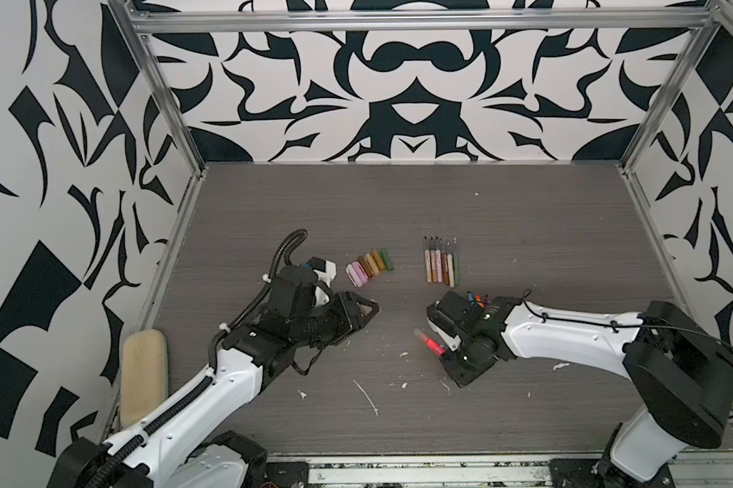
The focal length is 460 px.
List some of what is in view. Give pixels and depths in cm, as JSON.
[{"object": "beige fountain pen", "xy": [426, 258], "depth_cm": 103.6}, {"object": "green pen pink cap", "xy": [457, 264], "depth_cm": 102.5}]
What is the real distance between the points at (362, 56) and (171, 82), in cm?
45.7
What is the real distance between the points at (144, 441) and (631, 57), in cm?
114.3
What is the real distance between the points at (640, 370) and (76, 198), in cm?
90.4
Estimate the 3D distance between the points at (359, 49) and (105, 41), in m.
0.505
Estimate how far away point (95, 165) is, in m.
0.864
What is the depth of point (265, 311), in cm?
65.0
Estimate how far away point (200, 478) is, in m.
0.560
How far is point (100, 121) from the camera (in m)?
0.888
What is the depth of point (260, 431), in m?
0.815
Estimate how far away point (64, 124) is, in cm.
78.3
